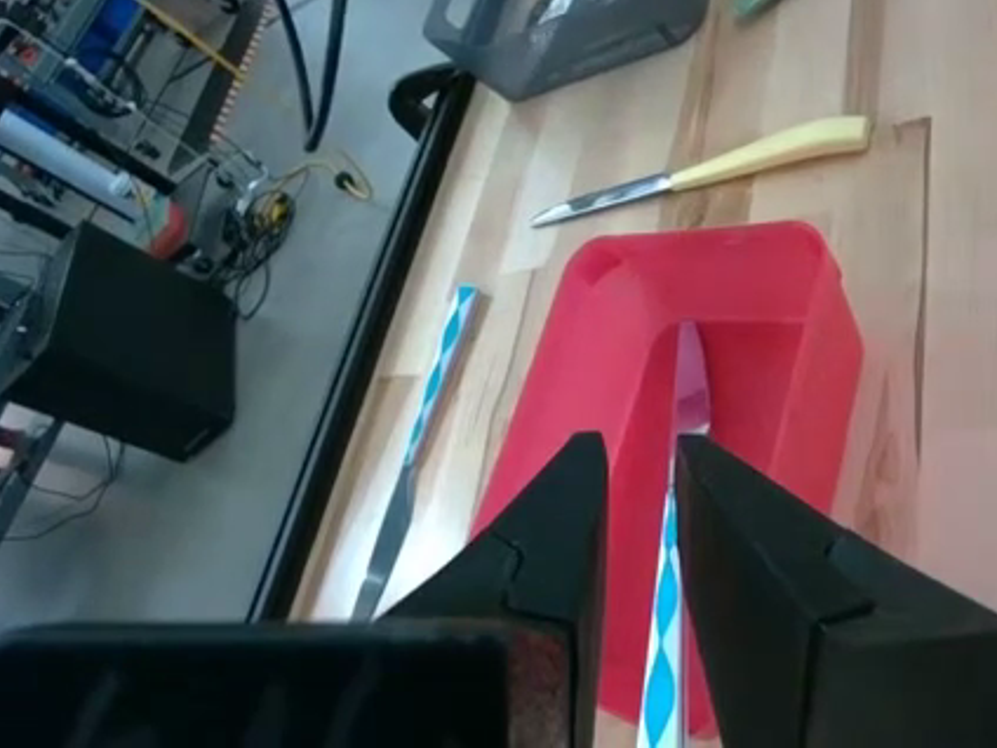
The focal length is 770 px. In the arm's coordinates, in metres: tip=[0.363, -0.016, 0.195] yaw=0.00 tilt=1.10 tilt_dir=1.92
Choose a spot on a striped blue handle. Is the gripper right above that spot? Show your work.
Striped blue handle: pixel (664, 605)
Spot straight below the gripper: (955, 703)
Offset right in the picture ≈ -0.070 m
Offset up in the picture ≈ 0.028 m
Picture right, in the arm's axes = (cos(yaw), sin(yaw)) = (cos(0.00), sin(0.00)) = (1.000, 0.000)
Picture up, in the arm's axes = (-sin(yaw), cos(yaw)) = (0.000, 1.000)
Move = offset right × picture right + offset up × picture up = -0.070 × (1.000, 0.000) + 0.028 × (0.000, 1.000) = (-0.070, 0.028) m
New position = tip + move = (0.363, -0.016) + (-0.070, 0.028) = (0.293, 0.012) m
Distance to move = √((-0.070)² + 0.028²) = 0.075 m
Lined up (within 0.02 m)? 0.075 ≥ 0.02, so no
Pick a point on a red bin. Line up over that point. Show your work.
Red bin: pixel (755, 276)
Spot straight below the gripper: (955, 703)
Offset right in the picture ≈ -0.025 m
Offset up in the picture ≈ 0.164 m
Picture right, in the arm's axes = (cos(yaw), sin(yaw)) = (cos(0.00), sin(0.00)) = (1.000, 0.000)
Picture up, in the arm's axes = (-sin(yaw), cos(yaw)) = (0.000, 1.000)
Move = offset right × picture right + offset up × picture up = -0.025 × (1.000, 0.000) + 0.164 × (0.000, 1.000) = (-0.025, 0.164) m
New position = tip + move = (0.363, -0.016) + (-0.025, 0.164) = (0.338, 0.148) m
Distance to move = √((-0.025)² + 0.164²) = 0.166 m
Lined up already (within 0.02 m)? 0.166 ≥ 0.02, so no
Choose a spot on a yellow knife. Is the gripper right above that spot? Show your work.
Yellow knife: pixel (718, 168)
Spot straight below the gripper: (955, 703)
Offset right in the picture ≈ -0.040 m
Offset up in the picture ≈ 0.264 m
Picture right, in the arm's axes = (cos(yaw), sin(yaw)) = (cos(0.00), sin(0.00)) = (1.000, 0.000)
Picture up, in the arm's axes = (-sin(yaw), cos(yaw)) = (0.000, 1.000)
Move = offset right × picture right + offset up × picture up = -0.040 × (1.000, 0.000) + 0.264 × (0.000, 1.000) = (-0.040, 0.264) m
New position = tip + move = (0.363, -0.016) + (-0.040, 0.264) = (0.323, 0.248) m
Distance to move = √((-0.040)² + 0.264²) = 0.267 m
Lined up (within 0.02 m)? 0.267 ≥ 0.02, so no
